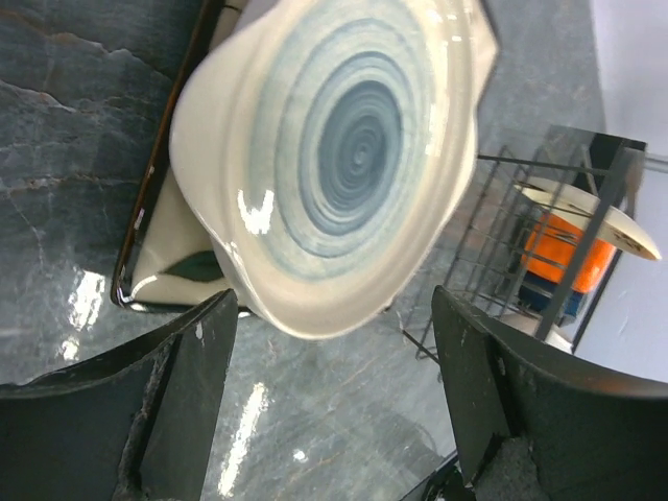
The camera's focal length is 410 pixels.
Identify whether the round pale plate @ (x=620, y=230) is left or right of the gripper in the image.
right
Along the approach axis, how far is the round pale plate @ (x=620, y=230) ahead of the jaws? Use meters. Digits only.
0.150
